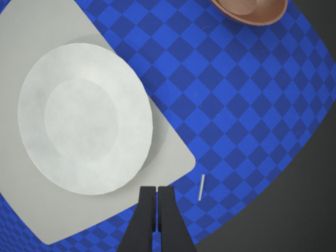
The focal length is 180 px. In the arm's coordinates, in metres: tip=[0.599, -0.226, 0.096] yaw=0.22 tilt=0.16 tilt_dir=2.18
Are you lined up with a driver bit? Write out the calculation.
Driver bit: pixel (201, 186)
Going straight down, the gripper lands at: (164, 131)
Error right in the picture ≈ 0.050 m
Error up in the picture ≈ -0.074 m
Picture right, in the arm's axes = (cos(yaw), sin(yaw)) = (cos(0.22), sin(0.22)) = (0.976, 0.218)
Picture up, in the arm's axes = (-sin(yaw), cos(yaw)) = (-0.218, 0.976)
Move = error right × picture right + error up × picture up = 0.050 × (0.976, 0.218) + (-0.074) × (-0.218, 0.976) = (0.065, -0.061) m
New position = tip + move = (0.599, -0.226) + (0.065, -0.061) = (0.664, -0.287) m
Length of the move = √(0.065² + (-0.061)²) = 0.089 m
Lined up (within 0.02 m)? 0.089 ≥ 0.02, so no
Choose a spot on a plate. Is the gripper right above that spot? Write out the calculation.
Plate: pixel (85, 119)
Going straight down, the gripper lands at: (164, 131)
Error right in the picture ≈ -0.099 m
Error up in the picture ≈ 0.015 m
Picture right, in the arm's axes = (cos(yaw), sin(yaw)) = (cos(0.22), sin(0.22)) = (0.976, 0.218)
Picture up, in the arm's axes = (-sin(yaw), cos(yaw)) = (-0.218, 0.976)
Move = error right × picture right + error up × picture up = -0.099 × (0.976, 0.218) + 0.015 × (-0.218, 0.976) = (-0.100, -0.007) m
New position = tip + move = (0.599, -0.226) + (-0.100, -0.007) = (0.499, -0.233) m
Length of the move = √((-0.100)² + (-0.007)²) = 0.100 m
Lined up (within 0.02 m)? 0.100 ≥ 0.02, so no
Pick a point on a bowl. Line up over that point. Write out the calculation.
Bowl: pixel (248, 1)
Going straight down, the gripper lands at: (164, 131)
Error right in the picture ≈ 0.110 m
Error up in the picture ≈ 0.169 m
Picture right, in the arm's axes = (cos(yaw), sin(yaw)) = (cos(0.22), sin(0.22)) = (0.976, 0.218)
Picture up, in the arm's axes = (-sin(yaw), cos(yaw)) = (-0.218, 0.976)
Move = error right × picture right + error up × picture up = 0.110 × (0.976, 0.218) + 0.169 × (-0.218, 0.976) = (0.071, 0.189) m
New position = tip + move = (0.599, -0.226) + (0.071, 0.189) = (0.670, -0.037) m
Length of the move = √(0.071² + 0.189²) = 0.202 m
Lined up to begin with (within 0.02 m)? 0.202 ≥ 0.02, so no
